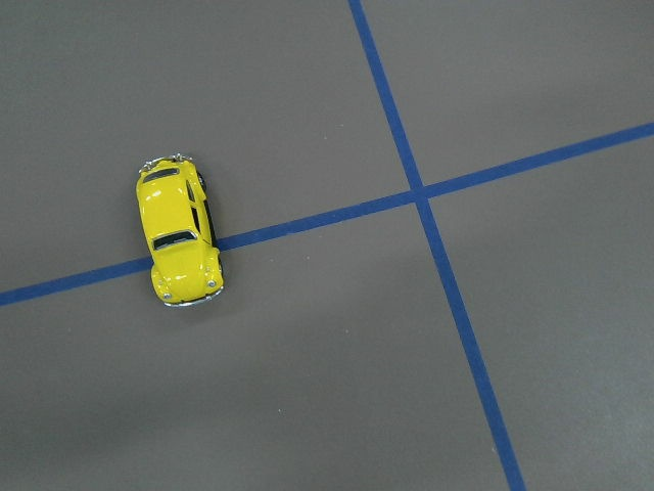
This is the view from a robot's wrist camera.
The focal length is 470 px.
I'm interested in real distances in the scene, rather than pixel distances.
The segment joining pixel column 196, row 230 and pixel column 388, row 193 has a length of 0.144 metres.
Measured from the camera, pixel column 203, row 392 is 0.326 metres away.
The distance from the camera to pixel column 423, row 467 is 0.308 metres.
Measured in 3D, the distance from pixel column 203, row 392 to pixel column 160, row 355 is 0.041 metres.
Pixel column 445, row 459 sits 0.309 metres from the camera.
In the real scene, pixel column 599, row 391 and pixel column 445, row 459 are separated by 0.114 metres, point to point.
Pixel column 160, row 355 appears at a camera distance of 0.334 metres.
From the lens, pixel column 196, row 230 is about 0.317 metres away.
